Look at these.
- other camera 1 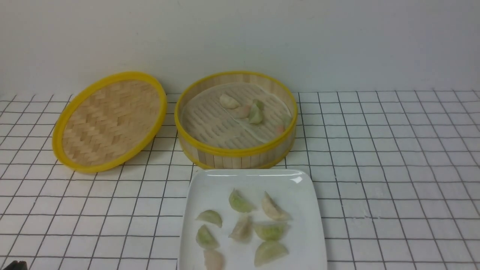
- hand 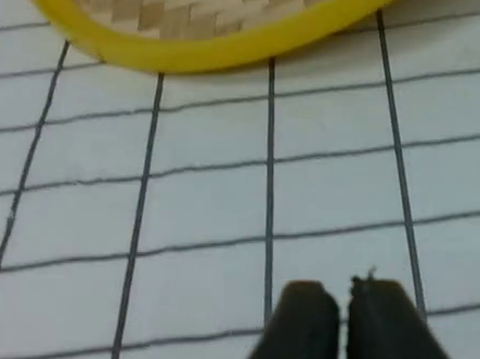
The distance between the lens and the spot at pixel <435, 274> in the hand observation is 30.7 centimeters.
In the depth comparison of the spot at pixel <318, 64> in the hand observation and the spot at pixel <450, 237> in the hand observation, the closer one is the spot at pixel <450, 237> in the hand observation.
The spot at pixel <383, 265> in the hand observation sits 31.3 centimeters from the camera.
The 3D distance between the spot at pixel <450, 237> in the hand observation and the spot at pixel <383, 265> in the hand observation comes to 2.5 centimeters.
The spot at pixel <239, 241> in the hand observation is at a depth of 33.4 centimeters.
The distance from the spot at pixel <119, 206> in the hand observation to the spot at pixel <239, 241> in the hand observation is 5.1 centimeters.
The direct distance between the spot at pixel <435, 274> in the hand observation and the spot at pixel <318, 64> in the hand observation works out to 12.6 centimeters.
